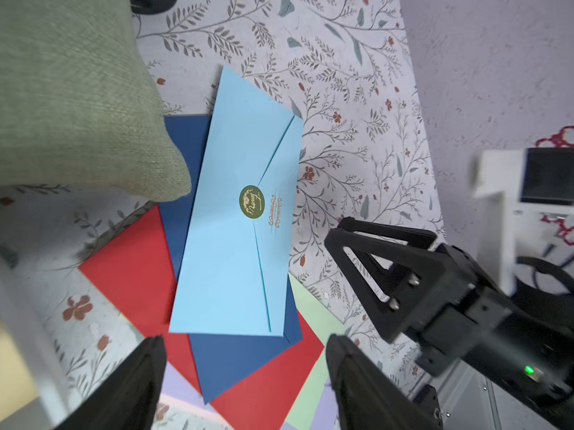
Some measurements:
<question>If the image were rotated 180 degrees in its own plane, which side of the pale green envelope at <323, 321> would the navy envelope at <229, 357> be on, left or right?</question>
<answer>right</answer>
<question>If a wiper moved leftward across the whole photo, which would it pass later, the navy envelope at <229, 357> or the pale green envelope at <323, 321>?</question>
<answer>the navy envelope</answer>
